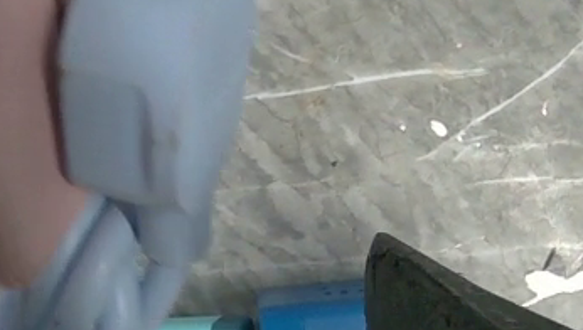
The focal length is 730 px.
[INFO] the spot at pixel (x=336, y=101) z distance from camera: 33.1 cm
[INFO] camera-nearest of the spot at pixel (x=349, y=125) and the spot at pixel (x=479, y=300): The spot at pixel (x=479, y=300)
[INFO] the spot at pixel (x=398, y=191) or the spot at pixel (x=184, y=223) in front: The spot at pixel (x=184, y=223)
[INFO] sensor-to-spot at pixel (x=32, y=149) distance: 8.1 cm
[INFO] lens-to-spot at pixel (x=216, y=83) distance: 8.8 cm
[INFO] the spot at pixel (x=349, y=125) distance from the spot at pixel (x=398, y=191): 3.6 cm
